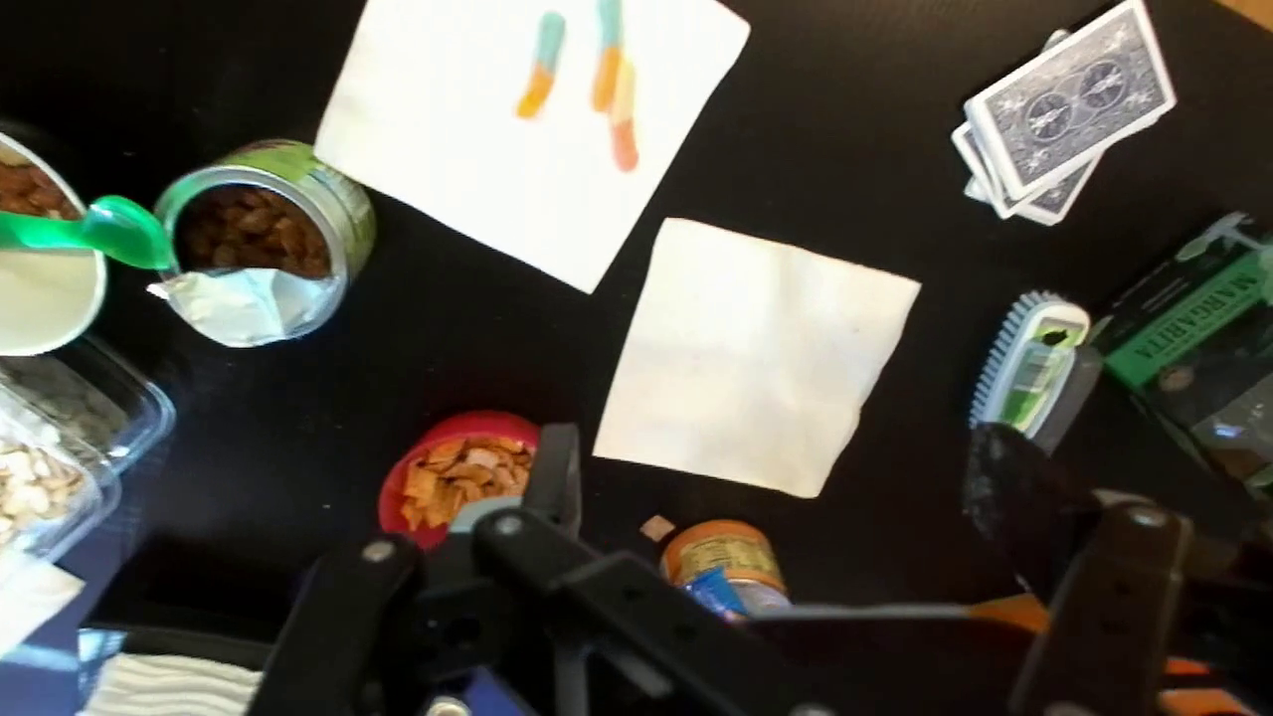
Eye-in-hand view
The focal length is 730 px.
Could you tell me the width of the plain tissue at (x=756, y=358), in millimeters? approx. 168 millimeters
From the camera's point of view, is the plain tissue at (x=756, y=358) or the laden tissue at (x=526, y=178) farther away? the plain tissue
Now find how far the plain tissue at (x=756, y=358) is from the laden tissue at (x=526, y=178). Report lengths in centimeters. approx. 18.0 centimeters
